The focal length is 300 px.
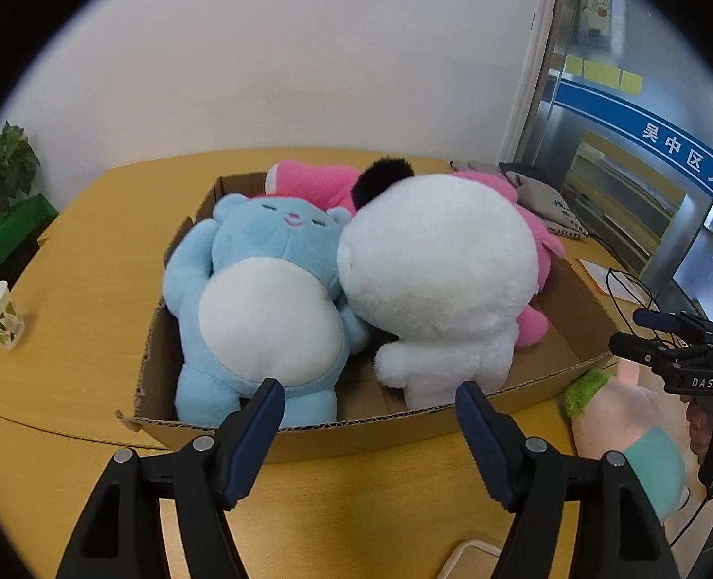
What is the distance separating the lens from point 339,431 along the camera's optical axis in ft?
0.483

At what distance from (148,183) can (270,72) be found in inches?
16.31

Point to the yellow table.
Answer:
(76,356)

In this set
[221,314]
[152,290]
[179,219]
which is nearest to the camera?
[221,314]

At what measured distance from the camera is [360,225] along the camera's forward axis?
0.651ft

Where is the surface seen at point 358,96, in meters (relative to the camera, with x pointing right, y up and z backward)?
(0.001, 0.532, -0.704)

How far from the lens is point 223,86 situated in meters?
0.602

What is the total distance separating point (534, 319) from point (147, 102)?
989 mm

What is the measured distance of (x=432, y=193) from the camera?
18.0 cm

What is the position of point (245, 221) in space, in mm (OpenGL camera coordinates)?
(-79, 48, -200)

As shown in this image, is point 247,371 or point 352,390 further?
point 352,390

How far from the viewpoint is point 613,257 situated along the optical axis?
0.601m

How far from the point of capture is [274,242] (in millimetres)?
197

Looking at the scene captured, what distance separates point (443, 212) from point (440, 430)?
0.505 feet

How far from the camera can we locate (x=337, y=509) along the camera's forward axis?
0.165 meters

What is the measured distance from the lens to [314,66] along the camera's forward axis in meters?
0.625

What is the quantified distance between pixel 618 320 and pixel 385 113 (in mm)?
773

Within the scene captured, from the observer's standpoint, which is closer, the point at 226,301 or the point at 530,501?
the point at 530,501
